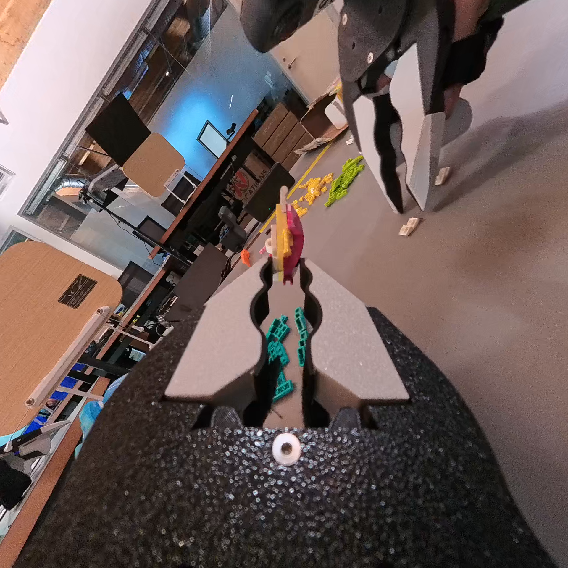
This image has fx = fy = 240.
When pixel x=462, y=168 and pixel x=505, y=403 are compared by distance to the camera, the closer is pixel x=505, y=403.
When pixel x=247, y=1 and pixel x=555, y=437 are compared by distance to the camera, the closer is pixel x=555, y=437.
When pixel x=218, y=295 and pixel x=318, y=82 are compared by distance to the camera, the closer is pixel x=218, y=295.
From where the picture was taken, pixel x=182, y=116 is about 129.6 in away.
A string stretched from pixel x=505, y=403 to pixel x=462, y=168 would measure 6.9 in.
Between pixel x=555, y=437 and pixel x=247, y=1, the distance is 10.0 in.
